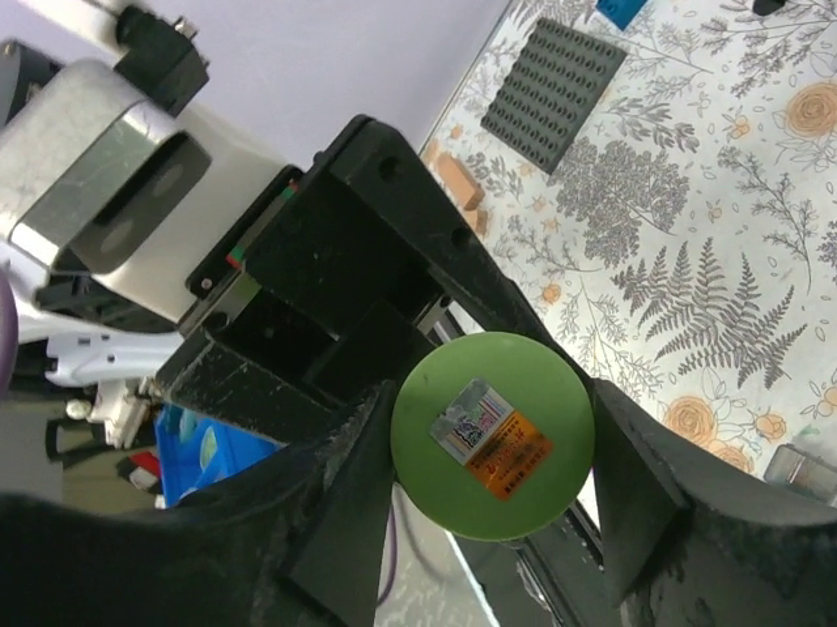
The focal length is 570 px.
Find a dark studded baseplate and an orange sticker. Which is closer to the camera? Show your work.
Dark studded baseplate: pixel (563, 71), depth ≈ 55.2 cm
Orange sticker: pixel (517, 447), depth ≈ 12.7 cm
Comparison: 12.7 < 55.2
Closer: orange sticker
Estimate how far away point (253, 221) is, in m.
0.17
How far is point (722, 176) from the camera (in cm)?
42.8
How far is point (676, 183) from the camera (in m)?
0.45
